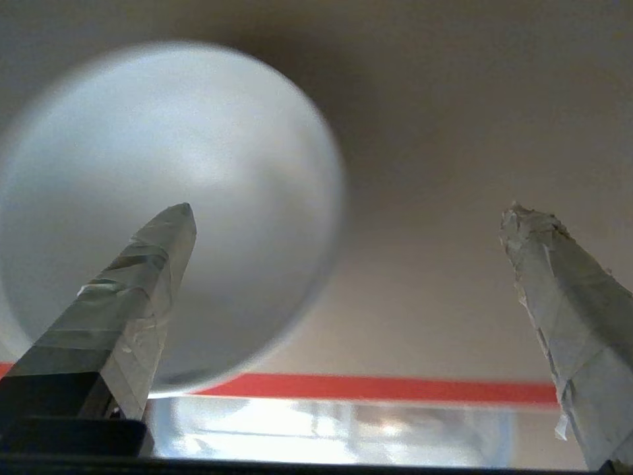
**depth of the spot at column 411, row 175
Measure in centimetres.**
Around 20.1 cm.

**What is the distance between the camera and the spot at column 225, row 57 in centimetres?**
Around 16.2 cm.

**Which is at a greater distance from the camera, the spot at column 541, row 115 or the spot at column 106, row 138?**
The spot at column 541, row 115, by depth.

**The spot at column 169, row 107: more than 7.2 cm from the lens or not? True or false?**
true

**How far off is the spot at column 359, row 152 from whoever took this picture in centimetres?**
It's about 20.4 cm away.

